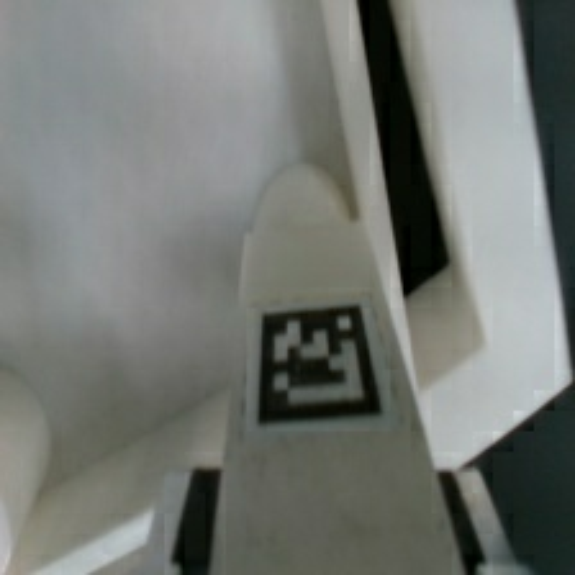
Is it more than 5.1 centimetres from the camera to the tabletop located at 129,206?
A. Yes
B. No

A

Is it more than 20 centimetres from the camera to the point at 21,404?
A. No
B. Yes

A

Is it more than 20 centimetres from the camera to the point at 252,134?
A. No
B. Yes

A

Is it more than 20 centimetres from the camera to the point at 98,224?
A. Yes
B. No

B

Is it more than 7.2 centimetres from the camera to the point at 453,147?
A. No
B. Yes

B

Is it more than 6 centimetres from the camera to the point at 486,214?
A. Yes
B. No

A

